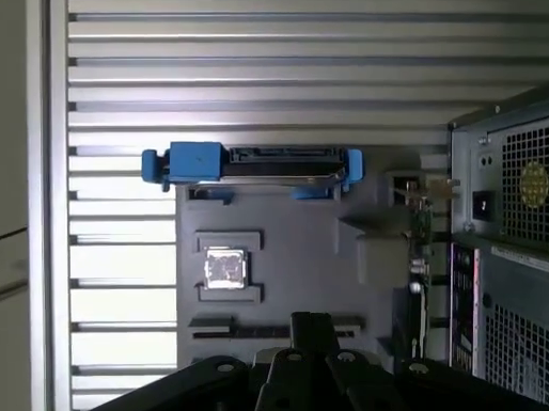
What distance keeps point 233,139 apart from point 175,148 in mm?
160

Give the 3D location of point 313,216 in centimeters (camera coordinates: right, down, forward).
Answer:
(3.4, 0.9, 36.8)

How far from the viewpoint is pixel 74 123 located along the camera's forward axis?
0.373 metres

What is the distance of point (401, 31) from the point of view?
1.214ft

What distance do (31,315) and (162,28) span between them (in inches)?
11.02

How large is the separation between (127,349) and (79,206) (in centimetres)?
13.5

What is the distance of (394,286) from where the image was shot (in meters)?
0.235

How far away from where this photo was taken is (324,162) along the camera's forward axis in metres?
0.220

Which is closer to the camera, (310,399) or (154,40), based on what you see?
(310,399)

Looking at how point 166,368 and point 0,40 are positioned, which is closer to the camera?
point 166,368

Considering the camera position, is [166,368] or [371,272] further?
[166,368]

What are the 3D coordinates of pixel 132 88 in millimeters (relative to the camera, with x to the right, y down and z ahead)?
(-125, -104, 373)

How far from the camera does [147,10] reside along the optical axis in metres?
0.370

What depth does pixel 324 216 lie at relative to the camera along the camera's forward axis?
1.209ft

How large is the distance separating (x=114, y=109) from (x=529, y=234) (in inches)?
13.53

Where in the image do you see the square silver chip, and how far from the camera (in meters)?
(224, 269), 0.359 meters

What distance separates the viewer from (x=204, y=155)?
0.714 feet

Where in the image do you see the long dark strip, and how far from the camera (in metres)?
(244,331), 0.368 metres

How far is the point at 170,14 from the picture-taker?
37.0 cm
